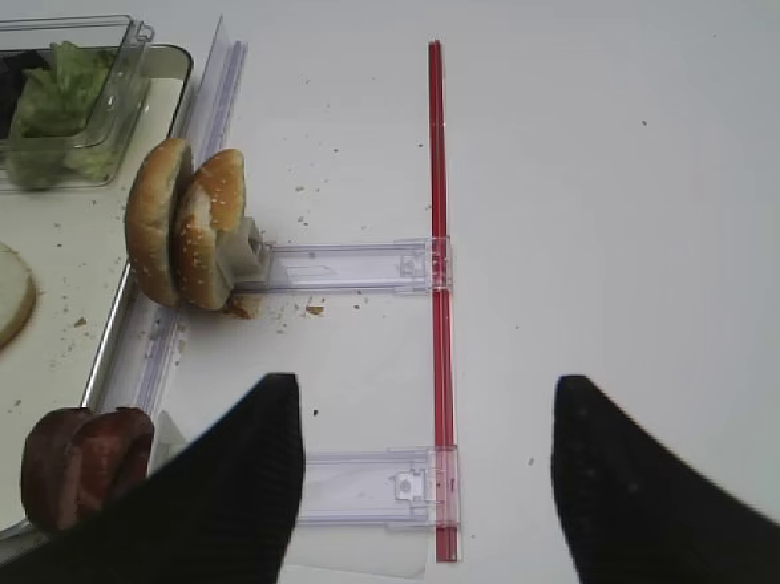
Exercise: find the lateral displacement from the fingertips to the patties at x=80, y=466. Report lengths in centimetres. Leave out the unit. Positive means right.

-14

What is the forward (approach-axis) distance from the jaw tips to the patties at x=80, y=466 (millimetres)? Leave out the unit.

121

